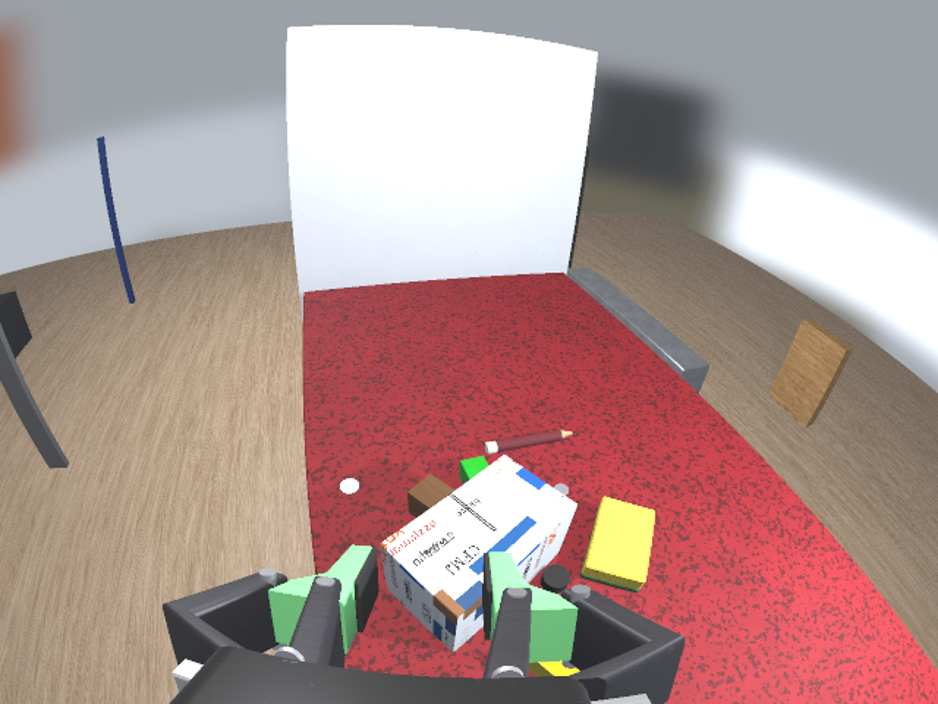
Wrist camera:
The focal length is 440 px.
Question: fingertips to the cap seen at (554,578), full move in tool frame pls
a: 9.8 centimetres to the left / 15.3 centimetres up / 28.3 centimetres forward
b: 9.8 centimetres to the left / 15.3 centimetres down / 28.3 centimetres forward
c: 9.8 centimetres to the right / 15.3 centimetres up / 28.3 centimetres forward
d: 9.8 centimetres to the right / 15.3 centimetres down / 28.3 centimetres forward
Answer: d

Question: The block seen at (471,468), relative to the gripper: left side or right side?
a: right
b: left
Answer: a

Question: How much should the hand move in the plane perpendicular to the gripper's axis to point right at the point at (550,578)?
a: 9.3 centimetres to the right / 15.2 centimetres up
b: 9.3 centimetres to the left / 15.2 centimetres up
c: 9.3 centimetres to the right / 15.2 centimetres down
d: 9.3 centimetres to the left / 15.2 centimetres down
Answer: c

